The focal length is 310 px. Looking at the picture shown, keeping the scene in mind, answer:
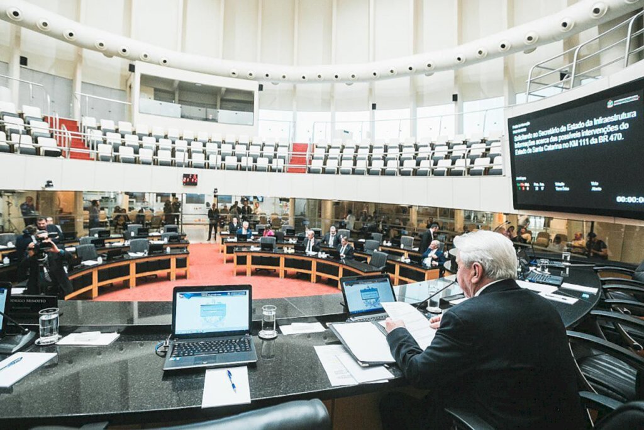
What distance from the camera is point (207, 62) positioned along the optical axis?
47.3 ft

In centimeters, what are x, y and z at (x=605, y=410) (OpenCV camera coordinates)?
(144, 99, 156)

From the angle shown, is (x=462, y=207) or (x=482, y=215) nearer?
(x=462, y=207)

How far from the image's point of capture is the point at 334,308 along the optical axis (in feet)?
8.50

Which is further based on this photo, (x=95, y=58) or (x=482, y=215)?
(x=95, y=58)

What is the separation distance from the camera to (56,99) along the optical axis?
514 inches

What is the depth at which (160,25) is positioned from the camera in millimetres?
14625

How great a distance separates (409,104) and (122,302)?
15256mm

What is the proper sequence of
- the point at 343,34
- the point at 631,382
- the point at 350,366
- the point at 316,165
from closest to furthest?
1. the point at 350,366
2. the point at 631,382
3. the point at 316,165
4. the point at 343,34

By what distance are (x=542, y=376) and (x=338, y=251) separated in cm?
722

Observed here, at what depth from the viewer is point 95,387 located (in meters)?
1.47

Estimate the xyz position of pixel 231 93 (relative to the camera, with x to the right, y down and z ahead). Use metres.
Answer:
(-4.75, -6.39, 16.11)

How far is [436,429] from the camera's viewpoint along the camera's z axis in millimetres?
1535

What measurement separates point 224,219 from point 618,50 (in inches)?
587

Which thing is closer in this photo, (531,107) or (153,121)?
(531,107)

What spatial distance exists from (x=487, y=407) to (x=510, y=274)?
626mm

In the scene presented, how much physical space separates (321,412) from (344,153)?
10693mm

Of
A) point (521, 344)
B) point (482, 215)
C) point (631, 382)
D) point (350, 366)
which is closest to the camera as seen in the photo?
point (521, 344)

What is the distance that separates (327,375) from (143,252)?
7.69 meters

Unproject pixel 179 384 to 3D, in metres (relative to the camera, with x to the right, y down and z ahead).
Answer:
(-0.70, 0.83, 1.50)

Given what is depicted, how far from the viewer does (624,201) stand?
3.22m

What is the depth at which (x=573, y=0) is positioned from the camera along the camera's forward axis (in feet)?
33.7

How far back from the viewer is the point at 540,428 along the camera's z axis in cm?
129
